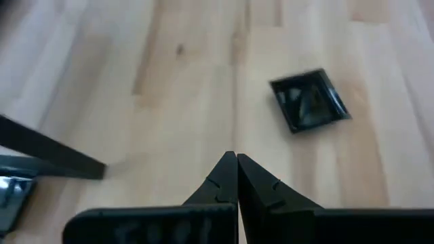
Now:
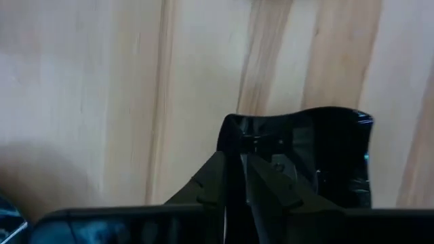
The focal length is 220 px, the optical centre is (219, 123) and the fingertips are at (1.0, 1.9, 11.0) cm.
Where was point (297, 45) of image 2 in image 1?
[327, 172]
